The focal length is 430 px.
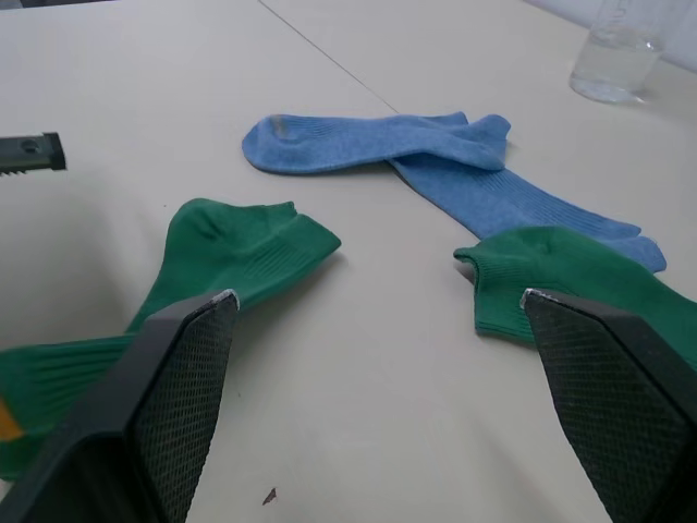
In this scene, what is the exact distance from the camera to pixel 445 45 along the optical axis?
50.6 centimetres

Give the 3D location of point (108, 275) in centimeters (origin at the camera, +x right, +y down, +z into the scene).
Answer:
(-13.4, 0.8, 23.4)

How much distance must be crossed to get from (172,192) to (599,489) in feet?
0.923

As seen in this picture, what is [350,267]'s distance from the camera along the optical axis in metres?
0.249

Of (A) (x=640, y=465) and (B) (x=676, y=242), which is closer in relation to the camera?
(A) (x=640, y=465)

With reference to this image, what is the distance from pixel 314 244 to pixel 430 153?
13.2 centimetres

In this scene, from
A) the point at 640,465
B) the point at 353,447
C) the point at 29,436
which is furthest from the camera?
the point at 353,447

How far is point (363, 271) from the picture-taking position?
0.809 ft

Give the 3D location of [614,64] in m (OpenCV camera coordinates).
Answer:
(0.256, -0.189, 0.406)

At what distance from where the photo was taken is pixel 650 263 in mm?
250

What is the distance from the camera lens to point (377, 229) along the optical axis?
0.274 m

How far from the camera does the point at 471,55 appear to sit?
492 mm

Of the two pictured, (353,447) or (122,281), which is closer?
(353,447)

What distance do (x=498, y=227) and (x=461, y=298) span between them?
6.7 cm

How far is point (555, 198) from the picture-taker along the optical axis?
29.7 cm

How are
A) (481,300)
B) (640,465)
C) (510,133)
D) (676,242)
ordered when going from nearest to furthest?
(640,465) < (481,300) < (676,242) < (510,133)

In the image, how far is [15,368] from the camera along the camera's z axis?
0.127 metres

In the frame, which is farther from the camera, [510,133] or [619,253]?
[510,133]

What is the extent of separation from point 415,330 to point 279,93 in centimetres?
27.4

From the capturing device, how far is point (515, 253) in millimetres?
242

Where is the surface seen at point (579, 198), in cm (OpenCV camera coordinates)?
(16.8, -4.5, 30.9)

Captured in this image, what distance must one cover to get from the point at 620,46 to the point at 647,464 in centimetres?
45.8

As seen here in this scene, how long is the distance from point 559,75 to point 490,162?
0.247 m
